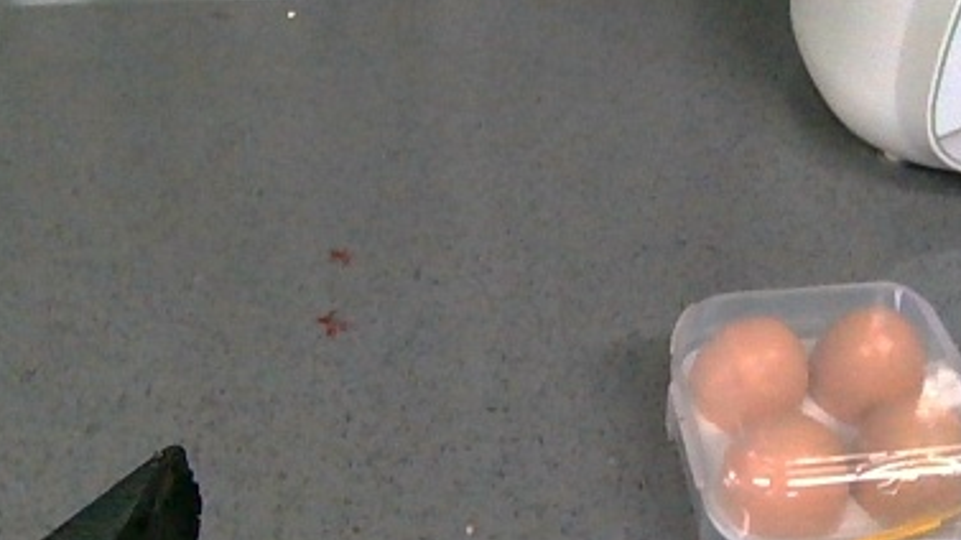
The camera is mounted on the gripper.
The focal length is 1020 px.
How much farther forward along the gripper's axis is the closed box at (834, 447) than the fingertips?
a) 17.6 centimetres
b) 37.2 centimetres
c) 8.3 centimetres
a) 17.6 centimetres
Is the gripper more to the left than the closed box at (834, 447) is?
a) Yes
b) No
a) Yes
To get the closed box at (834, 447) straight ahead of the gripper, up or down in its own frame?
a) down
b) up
a) down
